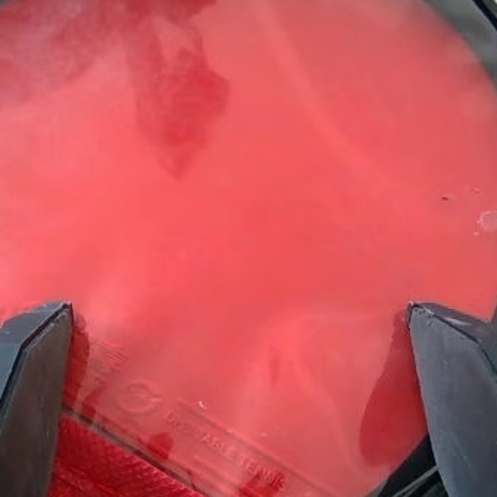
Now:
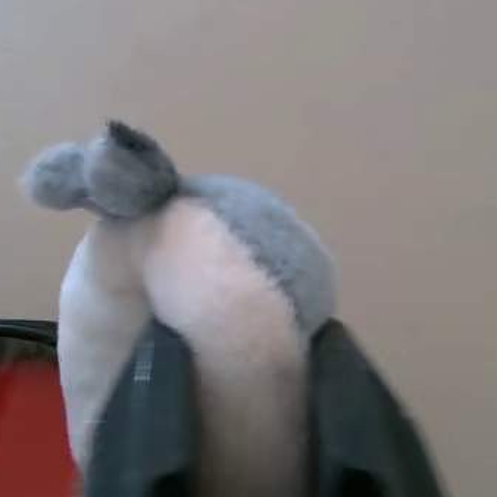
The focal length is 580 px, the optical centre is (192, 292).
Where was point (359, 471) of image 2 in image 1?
on the gripper
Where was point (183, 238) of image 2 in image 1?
out of view
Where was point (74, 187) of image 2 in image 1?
out of view
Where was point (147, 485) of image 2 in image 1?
on the gripper
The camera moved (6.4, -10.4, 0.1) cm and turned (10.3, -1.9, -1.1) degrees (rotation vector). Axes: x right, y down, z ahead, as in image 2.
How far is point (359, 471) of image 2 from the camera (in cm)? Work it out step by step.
In image 1: it moves with the camera, so can't triangulate
Depth ≈ 8.4 cm
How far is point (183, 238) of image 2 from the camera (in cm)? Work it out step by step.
In image 1: out of view, so can't triangulate
Depth ≈ 11.3 cm
